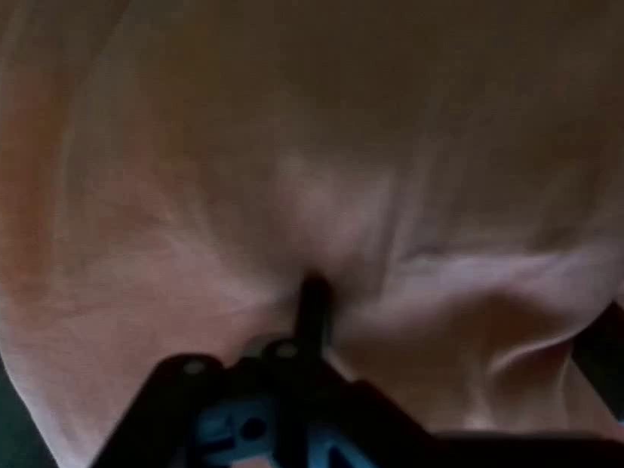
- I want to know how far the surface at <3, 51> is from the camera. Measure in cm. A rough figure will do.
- 16 cm
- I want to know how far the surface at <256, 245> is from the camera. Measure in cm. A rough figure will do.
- 16 cm
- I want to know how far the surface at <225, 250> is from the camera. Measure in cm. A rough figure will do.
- 16 cm
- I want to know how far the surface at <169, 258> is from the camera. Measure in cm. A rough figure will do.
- 17 cm
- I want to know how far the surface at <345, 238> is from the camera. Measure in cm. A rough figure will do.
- 15 cm
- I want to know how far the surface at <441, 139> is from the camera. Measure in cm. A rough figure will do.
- 13 cm
